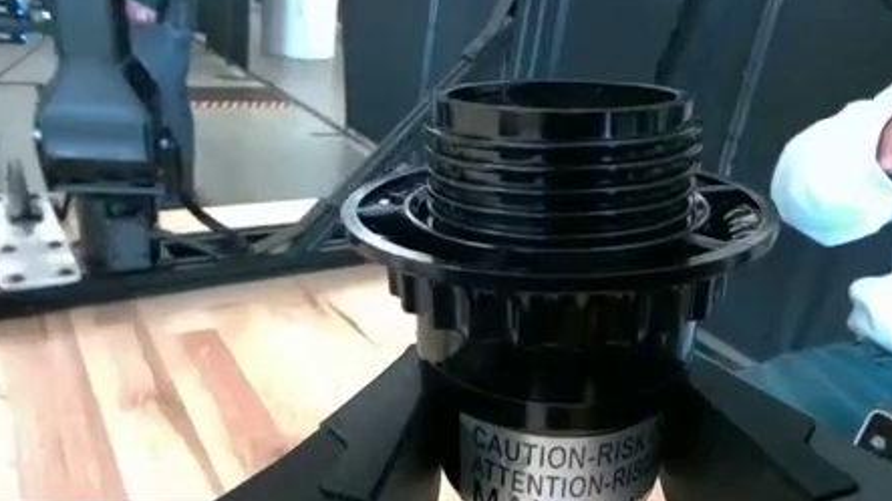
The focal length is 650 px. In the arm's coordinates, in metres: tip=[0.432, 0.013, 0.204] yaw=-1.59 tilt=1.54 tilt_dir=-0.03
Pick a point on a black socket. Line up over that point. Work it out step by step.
Black socket: pixel (552, 238)
Where the gripper would land: below the picture
Offset right in the picture ~ -0.008 m
Offset up in the picture ~ -0.023 m, ignoring height (the point only appears above the landing spot because of the viewpoint)
Picture right, in the arm's axes = (cos(yaw), sin(yaw)) = (cos(-1.59), sin(-1.59)) = (-0.019, -1.000)
Picture up, in the arm's axes = (-sin(yaw), cos(yaw)) = (1.000, -0.019)
Move = offset right * picture right + offset up * picture up = -0.008 * (-0.019, -1.000) + (-0.023) * (1.000, -0.019) = (-0.023, 0.008) m
New position = tip + move = (0.432, 0.013) + (-0.023, 0.008) = (0.409, 0.021) m
Distance to move = sqrt((-0.023)**2 + 0.008**2) = 0.024 m
Already lined up (within 0.02 m)? 0.024 >= 0.02, so no
